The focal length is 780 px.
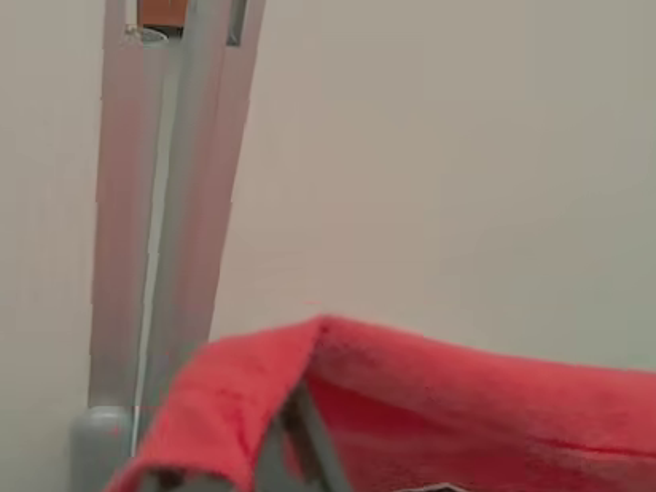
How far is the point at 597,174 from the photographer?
0.530 metres

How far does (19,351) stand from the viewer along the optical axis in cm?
42.6

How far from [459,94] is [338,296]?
137 mm

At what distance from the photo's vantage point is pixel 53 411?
45.3 centimetres

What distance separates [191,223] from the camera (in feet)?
1.417

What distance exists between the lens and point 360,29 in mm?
419

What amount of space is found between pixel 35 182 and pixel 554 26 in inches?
11.64

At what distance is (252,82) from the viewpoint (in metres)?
0.408

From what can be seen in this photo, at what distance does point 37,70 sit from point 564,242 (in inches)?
14.04

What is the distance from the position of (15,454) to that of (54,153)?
0.199 m

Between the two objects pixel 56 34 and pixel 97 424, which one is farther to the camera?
pixel 97 424

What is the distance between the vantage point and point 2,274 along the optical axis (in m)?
0.402

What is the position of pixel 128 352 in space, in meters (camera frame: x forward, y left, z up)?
(0.454, 0.120, -0.063)

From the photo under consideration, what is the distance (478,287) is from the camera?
0.539 m

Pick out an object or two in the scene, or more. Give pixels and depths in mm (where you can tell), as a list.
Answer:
- red jersey [634, 440]
- grey metal post [172, 115]: 399 mm

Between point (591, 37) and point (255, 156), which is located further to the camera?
point (591, 37)

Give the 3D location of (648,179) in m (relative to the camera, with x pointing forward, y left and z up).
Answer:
(0.549, -0.208, 0.042)

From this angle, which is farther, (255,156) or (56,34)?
(255,156)
